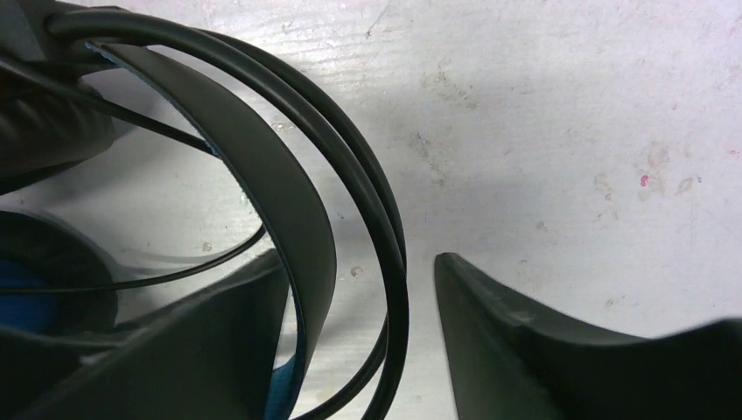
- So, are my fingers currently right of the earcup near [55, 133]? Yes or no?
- yes
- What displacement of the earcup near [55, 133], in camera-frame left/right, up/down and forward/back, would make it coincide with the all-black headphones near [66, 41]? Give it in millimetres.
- right 38 millimetres, up 16 millimetres, back 42 millimetres
